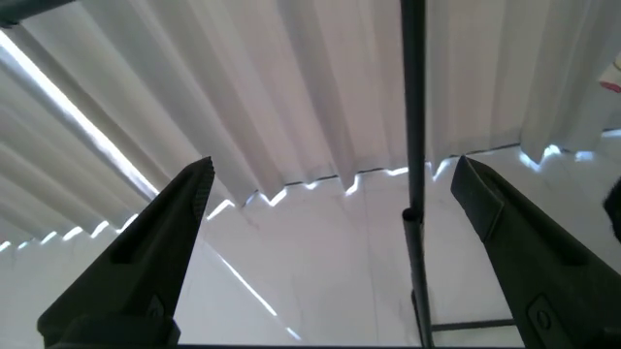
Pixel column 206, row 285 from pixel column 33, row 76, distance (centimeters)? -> 100.7 centimeters
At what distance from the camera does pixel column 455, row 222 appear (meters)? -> 1.254 meters
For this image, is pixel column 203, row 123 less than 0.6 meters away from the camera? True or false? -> false
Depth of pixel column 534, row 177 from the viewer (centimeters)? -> 128.5 centimeters
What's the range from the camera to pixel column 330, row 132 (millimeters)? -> 1273 millimeters
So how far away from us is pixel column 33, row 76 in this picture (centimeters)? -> 106.0 centimeters
